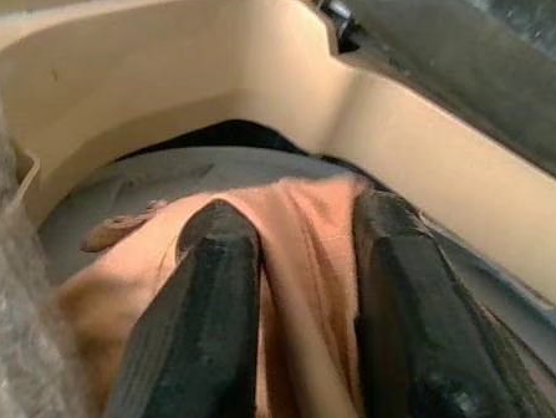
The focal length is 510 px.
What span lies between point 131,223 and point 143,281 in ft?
0.108

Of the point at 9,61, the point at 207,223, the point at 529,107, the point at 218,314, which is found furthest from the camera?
the point at 529,107

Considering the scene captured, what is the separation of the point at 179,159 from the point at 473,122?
0.200 meters

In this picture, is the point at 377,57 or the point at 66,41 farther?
the point at 377,57

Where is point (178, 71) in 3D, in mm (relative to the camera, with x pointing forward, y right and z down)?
(305, -62, -85)

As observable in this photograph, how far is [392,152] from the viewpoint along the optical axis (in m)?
0.360

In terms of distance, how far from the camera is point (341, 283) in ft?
0.287

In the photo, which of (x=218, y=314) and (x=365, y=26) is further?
(x=365, y=26)

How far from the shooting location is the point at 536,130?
0.305 metres

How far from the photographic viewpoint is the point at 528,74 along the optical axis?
0.980 ft

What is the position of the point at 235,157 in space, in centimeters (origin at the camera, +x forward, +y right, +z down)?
(38.1, -3.3, -4.0)

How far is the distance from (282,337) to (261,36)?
29.5cm

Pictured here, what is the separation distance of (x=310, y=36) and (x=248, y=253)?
0.290 m

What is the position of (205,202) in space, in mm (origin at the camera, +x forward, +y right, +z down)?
(105, -15, -2)

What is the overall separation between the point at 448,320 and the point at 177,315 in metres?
0.034

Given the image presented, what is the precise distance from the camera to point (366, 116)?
356 millimetres

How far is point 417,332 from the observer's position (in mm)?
62

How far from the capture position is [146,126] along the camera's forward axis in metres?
0.306

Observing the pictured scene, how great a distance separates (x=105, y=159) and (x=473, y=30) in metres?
0.237

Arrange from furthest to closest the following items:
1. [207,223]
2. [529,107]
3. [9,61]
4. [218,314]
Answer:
[529,107]
[9,61]
[207,223]
[218,314]

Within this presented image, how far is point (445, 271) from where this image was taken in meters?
0.072

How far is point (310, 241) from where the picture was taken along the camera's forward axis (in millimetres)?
88

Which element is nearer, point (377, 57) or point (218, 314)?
point (218, 314)
